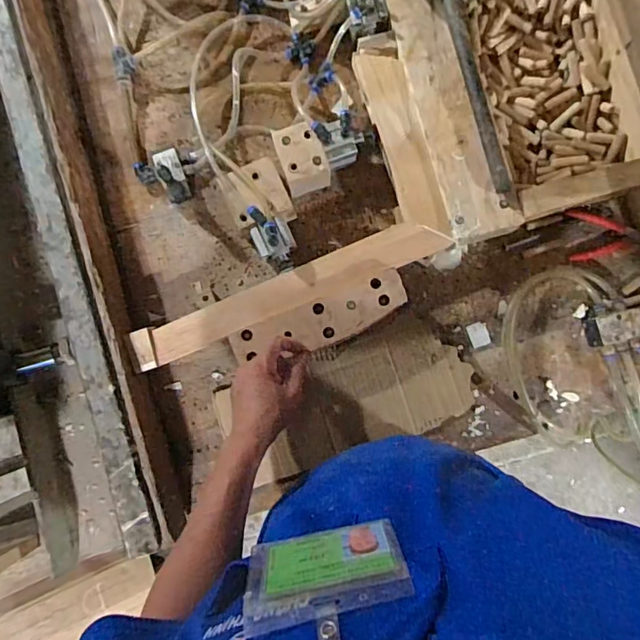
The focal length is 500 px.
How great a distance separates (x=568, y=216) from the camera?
75.2 cm

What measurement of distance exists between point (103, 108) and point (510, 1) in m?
0.626

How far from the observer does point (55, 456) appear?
2.531 feet

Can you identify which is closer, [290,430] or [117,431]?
[117,431]

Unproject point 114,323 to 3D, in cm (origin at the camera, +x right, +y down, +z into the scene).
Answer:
(-28.4, 0.5, 69.3)

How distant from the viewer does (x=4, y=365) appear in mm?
713

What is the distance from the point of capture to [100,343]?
0.674 meters

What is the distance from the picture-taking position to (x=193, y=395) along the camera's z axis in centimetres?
76.9

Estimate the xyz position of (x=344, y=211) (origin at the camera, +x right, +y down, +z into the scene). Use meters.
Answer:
(0.037, -0.165, 0.765)

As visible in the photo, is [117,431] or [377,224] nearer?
[117,431]

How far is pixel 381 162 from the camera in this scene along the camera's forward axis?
2.502 ft

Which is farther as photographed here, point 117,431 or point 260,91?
point 260,91

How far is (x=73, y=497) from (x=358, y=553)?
0.622 meters

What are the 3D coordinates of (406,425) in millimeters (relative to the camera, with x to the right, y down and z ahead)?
(129, 157, 745)

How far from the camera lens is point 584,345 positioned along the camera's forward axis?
747 millimetres

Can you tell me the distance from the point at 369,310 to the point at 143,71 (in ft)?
1.673

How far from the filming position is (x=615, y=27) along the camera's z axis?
0.677 metres

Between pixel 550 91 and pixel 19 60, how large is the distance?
755 millimetres

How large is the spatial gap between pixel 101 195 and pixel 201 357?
0.304 m

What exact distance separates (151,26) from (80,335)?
49.7 cm

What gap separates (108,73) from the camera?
783 mm
